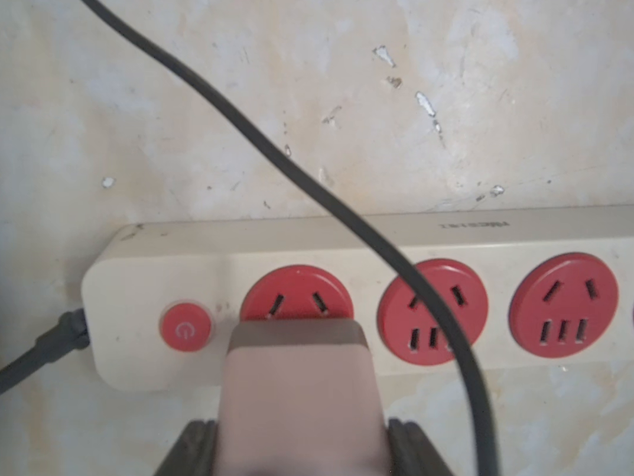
Question: If the red button at x=185, y=328 and the pink plug adapter exchange spots in this image, where does the pink plug adapter sit relative to the red button at x=185, y=328, right or left?
Answer: left

Question: To touch the red button at x=185, y=328 and then the pink plug adapter, should the gripper travel to the left or right?
Answer: right

